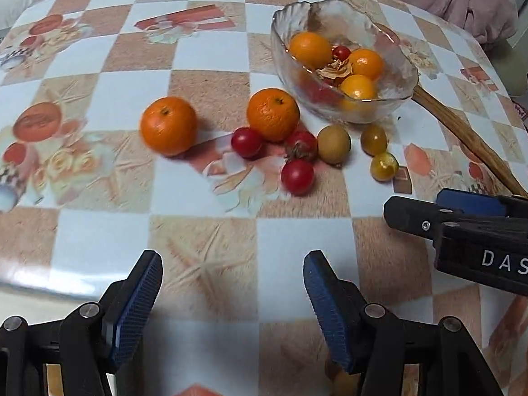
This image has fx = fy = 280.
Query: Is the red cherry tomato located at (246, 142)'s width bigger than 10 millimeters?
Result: yes
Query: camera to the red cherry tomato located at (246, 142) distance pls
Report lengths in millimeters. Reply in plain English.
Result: Estimated at 178 millimeters.
